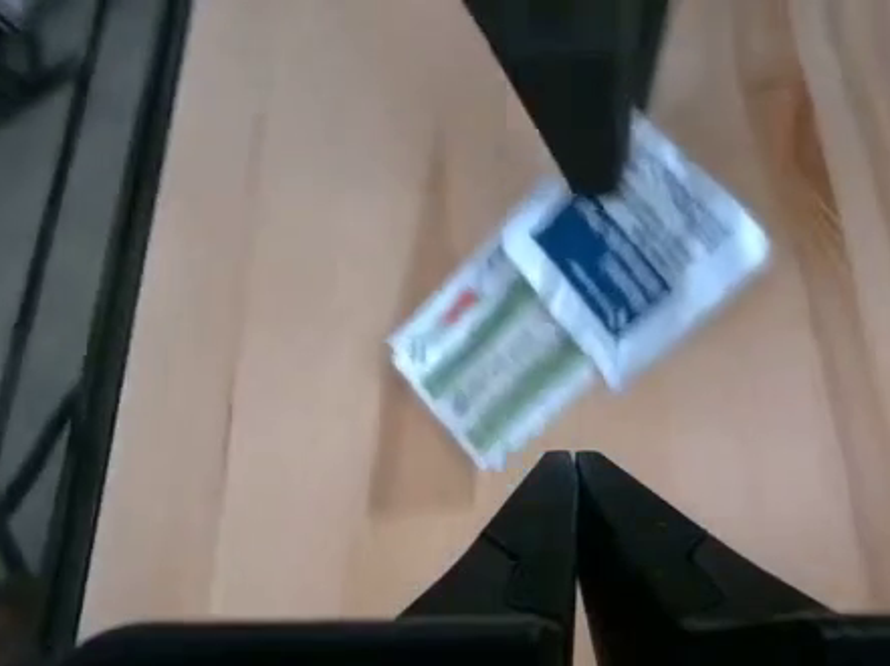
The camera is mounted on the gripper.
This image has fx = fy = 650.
Q: is the blue label thinner than 0.7 cm across
Return a boolean.
A: false
Q: I'd like to know the distance between the packet @ (634, 259) and the blue label @ (590, 245). Tell me briefly.
A: About 1.3 cm.
